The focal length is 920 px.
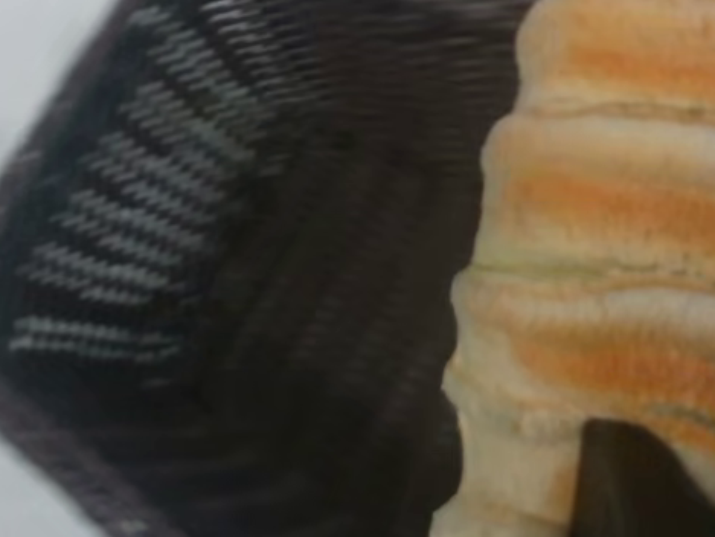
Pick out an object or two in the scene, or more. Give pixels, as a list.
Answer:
- basket (28,405)
- bread (636,235)

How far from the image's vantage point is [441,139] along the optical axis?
0.38 m

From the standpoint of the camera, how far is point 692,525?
9.8 centimetres

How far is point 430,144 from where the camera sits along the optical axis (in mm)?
382

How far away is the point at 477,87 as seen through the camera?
36.5 cm

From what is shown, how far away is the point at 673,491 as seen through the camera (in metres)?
0.10

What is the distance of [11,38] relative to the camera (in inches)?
20.61

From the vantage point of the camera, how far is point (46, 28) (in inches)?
20.26

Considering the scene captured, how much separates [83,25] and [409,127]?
22.0 centimetres

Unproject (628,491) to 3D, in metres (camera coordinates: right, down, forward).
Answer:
(0.029, 0.024, 0.104)

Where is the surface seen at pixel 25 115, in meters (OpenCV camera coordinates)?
(-0.181, -0.084, 0.498)

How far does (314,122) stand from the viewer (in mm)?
409
